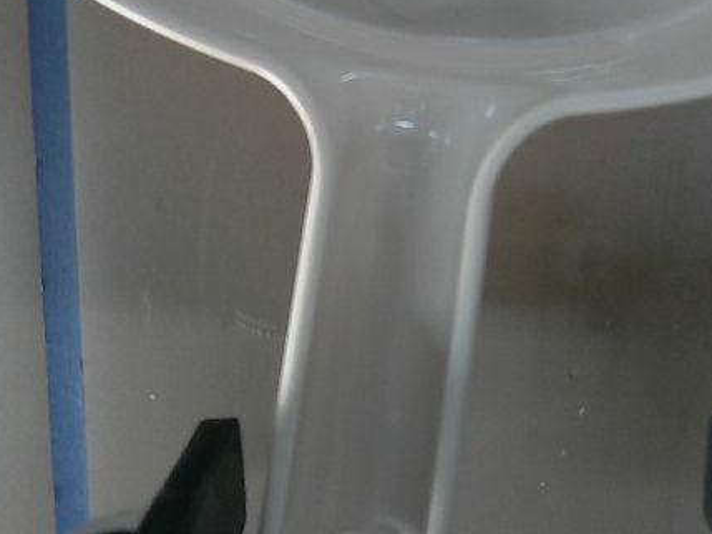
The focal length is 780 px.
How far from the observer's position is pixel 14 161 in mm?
204

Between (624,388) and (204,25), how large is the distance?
0.14m

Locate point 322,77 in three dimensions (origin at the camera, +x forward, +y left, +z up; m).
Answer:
(0.153, 0.007, 0.038)

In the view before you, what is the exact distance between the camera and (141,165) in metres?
0.20

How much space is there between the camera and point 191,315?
20.9 centimetres

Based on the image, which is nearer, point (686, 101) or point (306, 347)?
point (306, 347)

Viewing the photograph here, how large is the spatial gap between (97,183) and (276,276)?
5.1cm

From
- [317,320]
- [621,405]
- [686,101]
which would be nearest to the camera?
[317,320]

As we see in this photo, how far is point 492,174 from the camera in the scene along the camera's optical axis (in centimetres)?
15.6

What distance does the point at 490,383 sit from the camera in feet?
0.68

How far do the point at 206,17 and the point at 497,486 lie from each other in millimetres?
141

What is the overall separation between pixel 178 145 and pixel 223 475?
95 mm

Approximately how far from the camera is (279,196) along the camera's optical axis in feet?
0.65

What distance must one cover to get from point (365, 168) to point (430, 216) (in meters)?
0.02

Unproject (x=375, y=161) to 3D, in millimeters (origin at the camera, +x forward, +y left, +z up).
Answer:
(152, -4, 21)

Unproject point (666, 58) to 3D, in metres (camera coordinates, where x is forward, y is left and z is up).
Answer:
(0.169, -0.070, 0.047)

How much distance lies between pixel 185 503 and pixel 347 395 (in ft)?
0.16

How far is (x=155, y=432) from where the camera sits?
0.717 feet

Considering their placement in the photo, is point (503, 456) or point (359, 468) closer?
point (359, 468)

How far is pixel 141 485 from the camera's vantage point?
22.3 cm

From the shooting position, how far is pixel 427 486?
0.17 metres

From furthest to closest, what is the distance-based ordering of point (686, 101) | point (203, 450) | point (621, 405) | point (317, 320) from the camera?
1. point (621, 405)
2. point (686, 101)
3. point (317, 320)
4. point (203, 450)
